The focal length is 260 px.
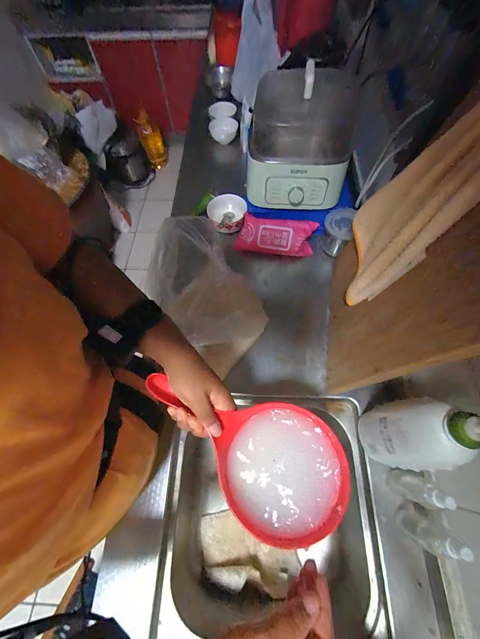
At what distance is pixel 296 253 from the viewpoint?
0.686 meters

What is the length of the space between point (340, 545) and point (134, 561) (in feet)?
1.569

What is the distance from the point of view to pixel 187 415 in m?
0.326

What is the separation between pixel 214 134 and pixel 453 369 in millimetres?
979

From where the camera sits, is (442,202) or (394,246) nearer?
(442,202)

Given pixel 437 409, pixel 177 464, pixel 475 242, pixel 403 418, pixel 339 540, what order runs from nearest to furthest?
pixel 475 242, pixel 437 409, pixel 403 418, pixel 177 464, pixel 339 540

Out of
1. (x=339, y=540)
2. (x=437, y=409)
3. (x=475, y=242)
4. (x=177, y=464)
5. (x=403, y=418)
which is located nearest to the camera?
(x=475, y=242)

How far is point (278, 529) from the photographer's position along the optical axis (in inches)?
12.35

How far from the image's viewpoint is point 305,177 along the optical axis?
0.571 m

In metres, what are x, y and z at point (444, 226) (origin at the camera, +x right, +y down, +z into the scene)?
(0.244, -0.111, 0.315)

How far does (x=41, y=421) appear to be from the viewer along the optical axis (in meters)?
0.198

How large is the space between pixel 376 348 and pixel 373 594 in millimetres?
401

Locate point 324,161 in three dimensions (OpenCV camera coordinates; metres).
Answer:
(0.174, -0.326, 0.543)

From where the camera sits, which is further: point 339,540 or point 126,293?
point 339,540

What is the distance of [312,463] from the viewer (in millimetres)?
334

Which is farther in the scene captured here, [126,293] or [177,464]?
[177,464]

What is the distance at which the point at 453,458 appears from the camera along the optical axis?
11.98 inches

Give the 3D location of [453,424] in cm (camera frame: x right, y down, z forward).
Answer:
(23.8, 11.7, 29.3)

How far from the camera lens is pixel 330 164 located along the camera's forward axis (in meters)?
0.547

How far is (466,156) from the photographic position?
11.70 inches

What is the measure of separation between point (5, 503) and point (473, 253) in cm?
47.8

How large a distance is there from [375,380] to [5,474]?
43.0cm

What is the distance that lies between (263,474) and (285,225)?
547mm
